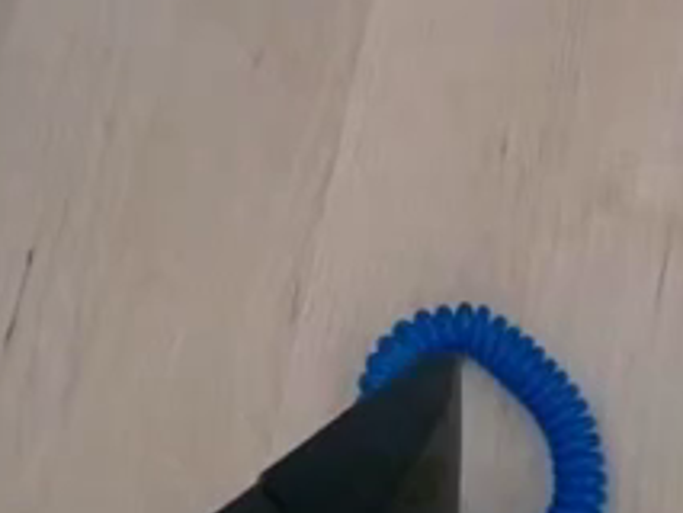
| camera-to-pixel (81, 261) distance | 24.5 centimetres |
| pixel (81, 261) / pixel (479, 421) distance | 9.8 centimetres |
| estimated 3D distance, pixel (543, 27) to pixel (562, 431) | 9.1 centimetres |
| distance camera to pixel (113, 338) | 23.6 centimetres |
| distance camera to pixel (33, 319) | 24.4 centimetres |
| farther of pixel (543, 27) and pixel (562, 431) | pixel (543, 27) |
